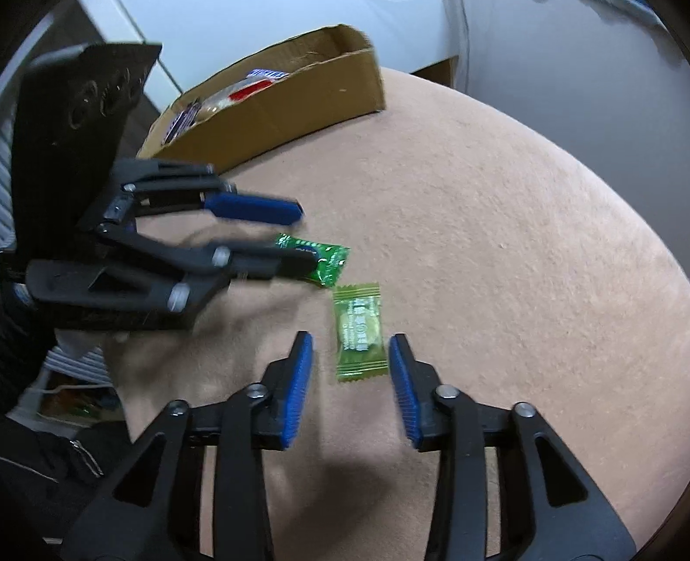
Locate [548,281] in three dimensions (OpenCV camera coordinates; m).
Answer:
(0.110, 0.001, 0.114)

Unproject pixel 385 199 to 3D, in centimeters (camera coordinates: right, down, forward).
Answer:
(2.5, -5.1, 16.2)

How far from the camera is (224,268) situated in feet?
0.329

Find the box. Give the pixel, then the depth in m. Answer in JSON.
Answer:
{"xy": [285, 110], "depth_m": 0.185}

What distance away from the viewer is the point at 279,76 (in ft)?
0.792

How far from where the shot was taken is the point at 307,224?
0.171 metres

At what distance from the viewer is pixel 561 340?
0.101 metres

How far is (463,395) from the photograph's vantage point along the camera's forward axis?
71 mm

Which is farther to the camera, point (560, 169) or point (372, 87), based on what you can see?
point (372, 87)

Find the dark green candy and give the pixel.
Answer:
[323, 257]

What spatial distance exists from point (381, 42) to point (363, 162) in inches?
16.81

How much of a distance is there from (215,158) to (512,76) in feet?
2.136

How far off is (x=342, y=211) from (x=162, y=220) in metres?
0.200

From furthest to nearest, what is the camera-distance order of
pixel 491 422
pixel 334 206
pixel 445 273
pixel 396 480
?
pixel 334 206
pixel 445 273
pixel 396 480
pixel 491 422

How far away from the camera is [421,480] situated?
0.096m

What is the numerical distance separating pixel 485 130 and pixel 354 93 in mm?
112

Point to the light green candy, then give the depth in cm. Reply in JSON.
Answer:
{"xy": [359, 333], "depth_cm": 12.9}

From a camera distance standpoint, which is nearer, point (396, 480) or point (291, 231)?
point (396, 480)

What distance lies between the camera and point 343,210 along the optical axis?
6.58 inches

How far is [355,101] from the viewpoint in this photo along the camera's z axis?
0.632 ft
